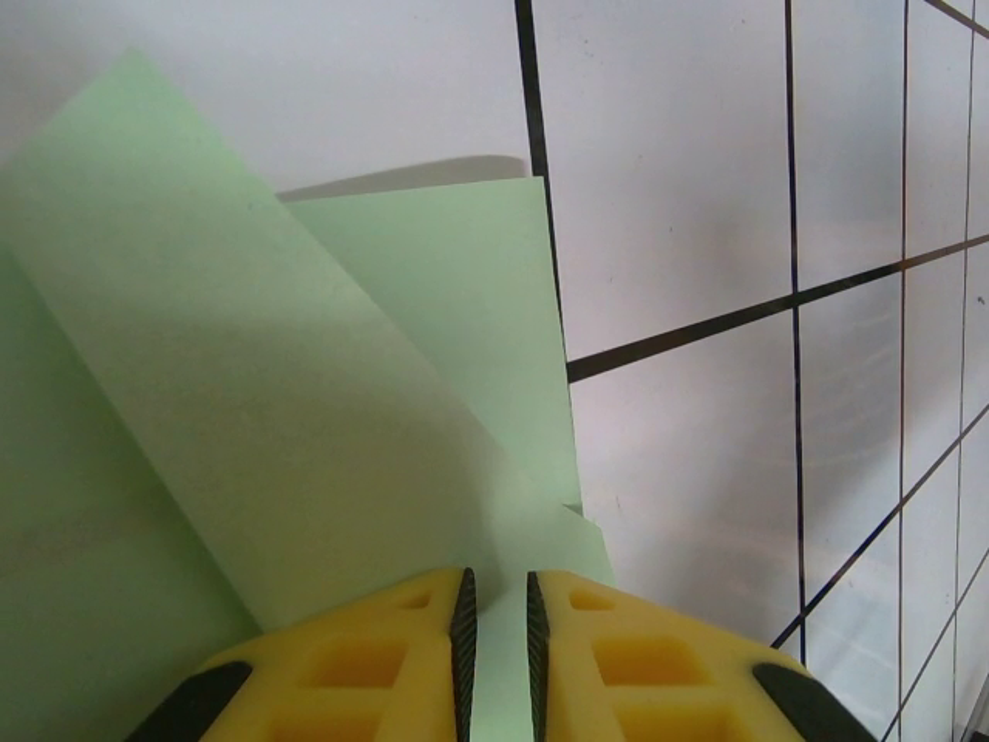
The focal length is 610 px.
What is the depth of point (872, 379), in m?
0.222
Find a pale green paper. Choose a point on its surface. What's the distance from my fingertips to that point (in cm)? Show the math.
Where the fingertips would meet: at (500, 597), depth ~ 9.4 cm
Pale green paper: at (317, 455), depth ~ 8.1 cm
Ahead = object depth - fingertip depth = 8.1 - 9.4 = -1.3 cm
Right of the fingertips ~ -2.5 cm
Down from the fingertips ~ -2.3 cm
Straight-line distance = sqrt(ahead**2 + right**2 + down**2) = sqrt((-1.3)**2 + (-2.5)**2 + (-2.3)**2) = 3.6 cm
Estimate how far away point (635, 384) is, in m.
0.126
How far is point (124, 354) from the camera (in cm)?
6.4
